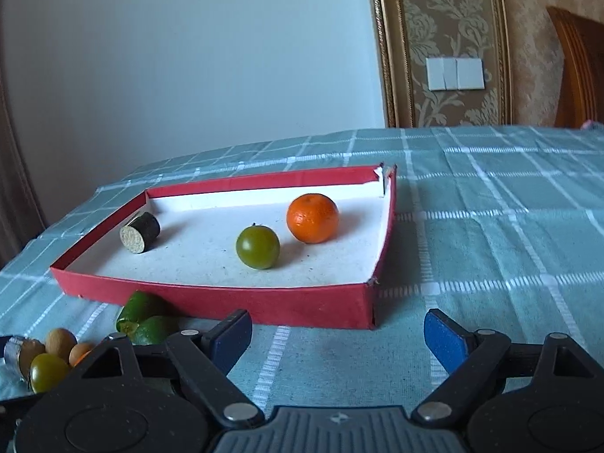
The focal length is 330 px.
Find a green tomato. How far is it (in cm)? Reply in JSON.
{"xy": [257, 244], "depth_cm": 24.6}
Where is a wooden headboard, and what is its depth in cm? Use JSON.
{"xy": [596, 74], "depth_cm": 76.4}
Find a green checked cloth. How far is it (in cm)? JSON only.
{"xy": [524, 232], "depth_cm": 25.6}
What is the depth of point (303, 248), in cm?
28.0
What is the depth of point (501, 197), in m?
0.318
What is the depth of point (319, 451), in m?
0.046
